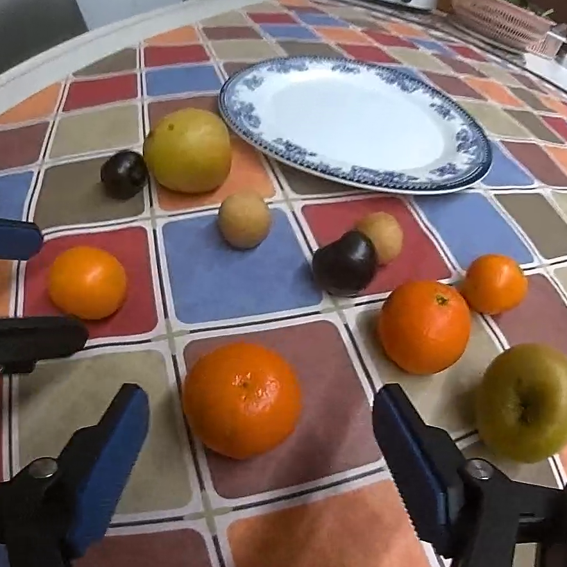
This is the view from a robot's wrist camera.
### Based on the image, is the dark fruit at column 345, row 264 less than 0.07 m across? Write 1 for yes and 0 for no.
1

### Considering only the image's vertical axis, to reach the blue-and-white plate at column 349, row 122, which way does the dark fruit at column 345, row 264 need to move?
up

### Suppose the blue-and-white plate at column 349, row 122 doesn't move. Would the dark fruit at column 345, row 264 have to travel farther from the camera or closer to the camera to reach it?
farther

